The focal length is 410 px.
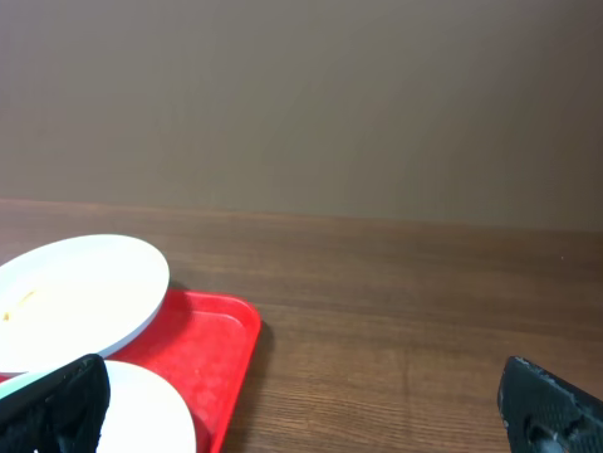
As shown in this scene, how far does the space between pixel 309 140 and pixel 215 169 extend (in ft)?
0.48

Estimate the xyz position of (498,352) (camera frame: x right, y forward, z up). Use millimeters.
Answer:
(176, 363, -113)

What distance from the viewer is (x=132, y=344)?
14.14 inches

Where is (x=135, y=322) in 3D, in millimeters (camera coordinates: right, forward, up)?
(-142, 347, -82)

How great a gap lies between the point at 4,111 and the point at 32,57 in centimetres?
9.9

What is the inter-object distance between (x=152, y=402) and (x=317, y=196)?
1.264 feet

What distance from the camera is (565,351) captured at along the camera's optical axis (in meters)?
0.37

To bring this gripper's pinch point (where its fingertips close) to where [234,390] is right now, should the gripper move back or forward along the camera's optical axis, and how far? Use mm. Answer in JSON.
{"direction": "forward", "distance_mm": 211}

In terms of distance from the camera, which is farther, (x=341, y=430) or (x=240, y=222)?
(x=240, y=222)

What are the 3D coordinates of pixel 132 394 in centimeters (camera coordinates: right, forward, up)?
(-12.1, 29.1, -12.0)

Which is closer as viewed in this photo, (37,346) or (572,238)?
(37,346)

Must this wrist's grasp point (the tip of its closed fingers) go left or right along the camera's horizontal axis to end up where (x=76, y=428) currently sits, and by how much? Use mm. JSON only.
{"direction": "left", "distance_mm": 47}

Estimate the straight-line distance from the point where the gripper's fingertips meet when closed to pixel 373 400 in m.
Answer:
0.25

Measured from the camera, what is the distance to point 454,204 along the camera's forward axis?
591mm

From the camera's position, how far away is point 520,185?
22.40 inches

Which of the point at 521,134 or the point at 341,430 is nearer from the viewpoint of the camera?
the point at 341,430

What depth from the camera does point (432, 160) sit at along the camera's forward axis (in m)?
0.57

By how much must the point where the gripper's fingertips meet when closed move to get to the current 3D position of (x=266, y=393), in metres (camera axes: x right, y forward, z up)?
(-0.027, 0.224, -0.096)

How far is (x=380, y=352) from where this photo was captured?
362 millimetres

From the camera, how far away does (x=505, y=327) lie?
395 mm

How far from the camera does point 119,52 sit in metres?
0.54

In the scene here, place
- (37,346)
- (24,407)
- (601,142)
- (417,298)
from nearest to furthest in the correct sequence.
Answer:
(24,407) → (37,346) → (417,298) → (601,142)

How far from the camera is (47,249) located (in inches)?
17.14

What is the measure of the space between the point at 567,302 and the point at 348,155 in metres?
0.32

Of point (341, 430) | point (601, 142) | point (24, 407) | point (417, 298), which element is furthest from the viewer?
point (601, 142)

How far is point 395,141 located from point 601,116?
10.33 inches

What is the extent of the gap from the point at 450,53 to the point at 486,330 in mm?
335
